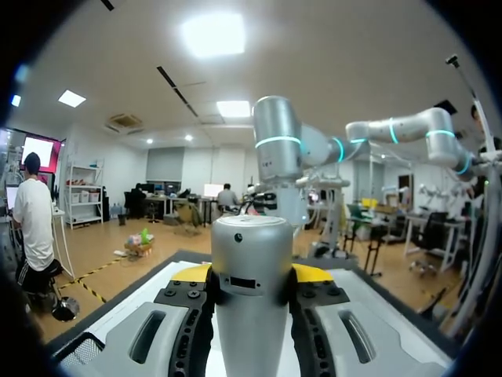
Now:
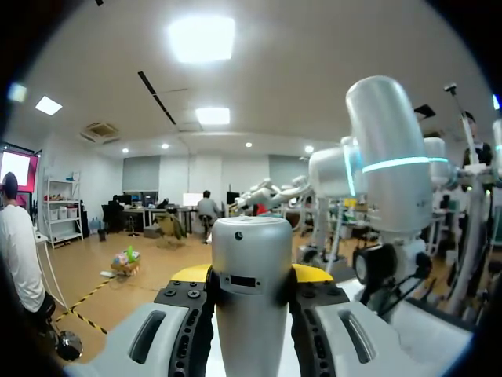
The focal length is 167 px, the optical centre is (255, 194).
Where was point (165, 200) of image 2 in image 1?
[187, 190]
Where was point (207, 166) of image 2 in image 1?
[230, 159]
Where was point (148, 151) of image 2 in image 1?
[172, 143]
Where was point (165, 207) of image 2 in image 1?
[186, 197]
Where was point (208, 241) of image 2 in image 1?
hidden
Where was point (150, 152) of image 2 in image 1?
[174, 144]
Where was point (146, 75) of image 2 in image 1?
[165, 69]
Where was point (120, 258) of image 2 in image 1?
[134, 238]
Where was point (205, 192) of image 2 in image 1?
[226, 184]
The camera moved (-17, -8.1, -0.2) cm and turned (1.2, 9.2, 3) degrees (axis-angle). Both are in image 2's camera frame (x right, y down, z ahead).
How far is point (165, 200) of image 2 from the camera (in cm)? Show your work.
Same point in image 1: (187, 190)
Lens distortion: too large to triangulate
Depth ~ 433.1 cm
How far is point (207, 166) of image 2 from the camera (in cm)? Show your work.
Same point in image 1: (230, 159)
Lens distortion: small
With the camera's turn undone = (230, 159) rotated by (-1.2, -9.2, -3) degrees = (200, 163)
Shift in x = 200 - 207 = -7 px, too small to triangulate
Depth ~ 468.3 cm
